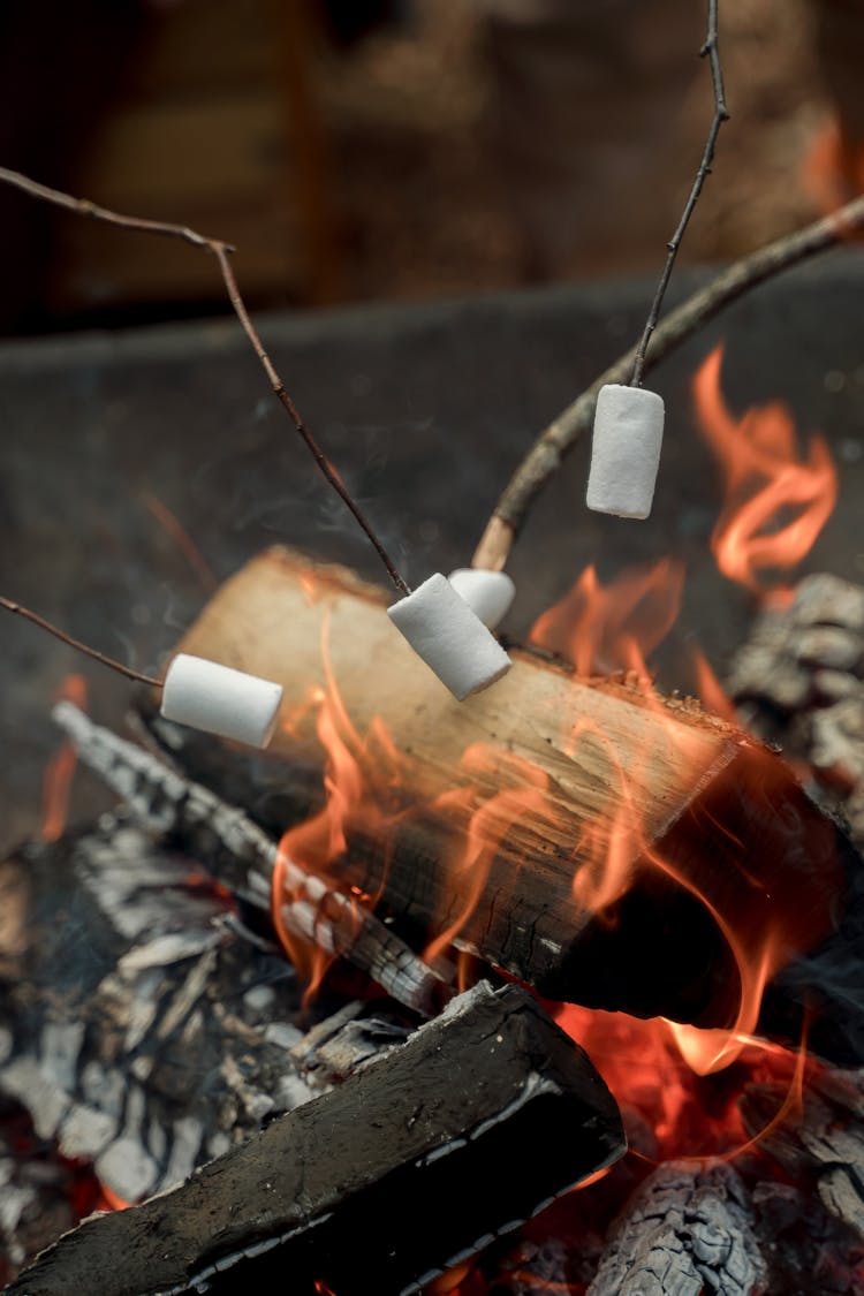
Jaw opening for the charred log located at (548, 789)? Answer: 9 cm
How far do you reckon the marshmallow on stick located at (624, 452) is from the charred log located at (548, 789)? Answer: 11 cm
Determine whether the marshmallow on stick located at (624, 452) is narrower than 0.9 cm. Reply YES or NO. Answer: NO
